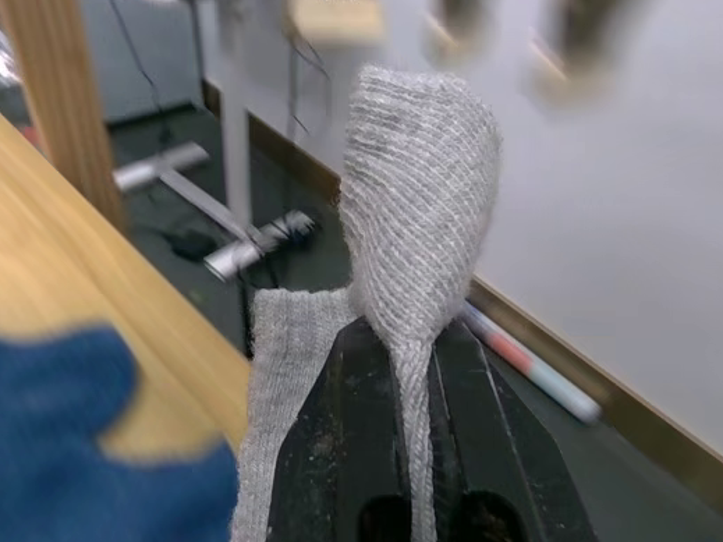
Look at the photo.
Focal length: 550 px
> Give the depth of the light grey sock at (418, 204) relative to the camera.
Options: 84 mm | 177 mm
84 mm
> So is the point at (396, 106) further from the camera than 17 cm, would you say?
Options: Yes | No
No
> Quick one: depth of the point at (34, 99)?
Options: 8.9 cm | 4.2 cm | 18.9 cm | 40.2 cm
40.2 cm
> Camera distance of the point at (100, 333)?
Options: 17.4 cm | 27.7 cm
27.7 cm
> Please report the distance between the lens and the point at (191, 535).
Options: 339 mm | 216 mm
216 mm
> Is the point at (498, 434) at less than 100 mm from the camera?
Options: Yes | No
Yes
